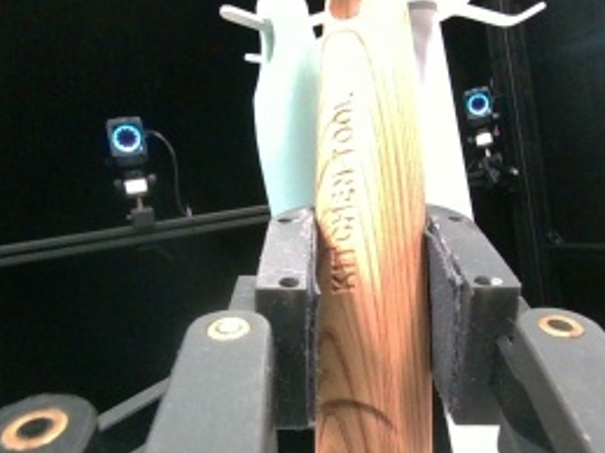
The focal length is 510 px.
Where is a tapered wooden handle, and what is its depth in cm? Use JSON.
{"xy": [374, 363], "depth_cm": 9.1}
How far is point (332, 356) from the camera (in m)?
0.093
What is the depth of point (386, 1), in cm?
12.6
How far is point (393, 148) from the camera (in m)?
0.105
